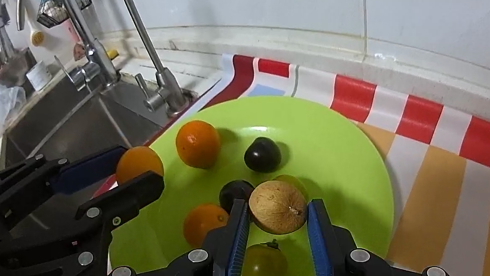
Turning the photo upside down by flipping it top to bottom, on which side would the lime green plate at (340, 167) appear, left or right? right
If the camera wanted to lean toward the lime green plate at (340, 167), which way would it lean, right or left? right
